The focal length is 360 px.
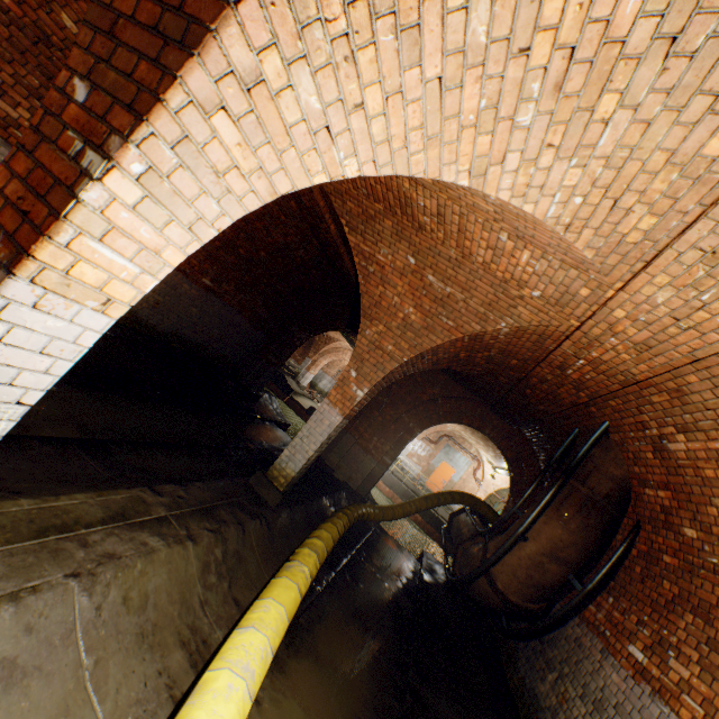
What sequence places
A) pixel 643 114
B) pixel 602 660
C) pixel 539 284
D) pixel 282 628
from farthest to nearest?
pixel 602 660, pixel 539 284, pixel 282 628, pixel 643 114

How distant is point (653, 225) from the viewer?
234 cm

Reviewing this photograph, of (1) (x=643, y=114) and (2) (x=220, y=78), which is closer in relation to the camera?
(2) (x=220, y=78)

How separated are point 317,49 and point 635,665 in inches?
242

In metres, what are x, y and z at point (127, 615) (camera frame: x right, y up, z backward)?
(-1.79, -1.98, -2.78)

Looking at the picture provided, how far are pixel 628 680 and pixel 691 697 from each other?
837 mm

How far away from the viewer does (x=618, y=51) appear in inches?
60.0

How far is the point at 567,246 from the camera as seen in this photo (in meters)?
2.92

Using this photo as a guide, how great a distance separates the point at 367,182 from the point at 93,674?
16.8 feet

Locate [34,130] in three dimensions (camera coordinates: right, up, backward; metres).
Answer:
(-1.32, 0.93, -1.46)

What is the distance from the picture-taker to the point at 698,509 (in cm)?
385

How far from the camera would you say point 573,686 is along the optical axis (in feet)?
15.0

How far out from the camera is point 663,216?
2.25 meters

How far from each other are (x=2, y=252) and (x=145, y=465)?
167 inches

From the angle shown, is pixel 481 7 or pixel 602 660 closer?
pixel 481 7

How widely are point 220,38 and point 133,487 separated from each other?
4079 millimetres

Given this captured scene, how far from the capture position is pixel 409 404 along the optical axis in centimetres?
1068

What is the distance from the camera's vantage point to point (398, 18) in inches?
54.3

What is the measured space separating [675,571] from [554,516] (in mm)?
1418

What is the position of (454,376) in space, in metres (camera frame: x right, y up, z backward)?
(2.68, -0.49, -10.14)

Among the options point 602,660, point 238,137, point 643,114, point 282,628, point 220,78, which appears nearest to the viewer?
point 220,78

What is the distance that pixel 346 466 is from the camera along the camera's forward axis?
1058 cm
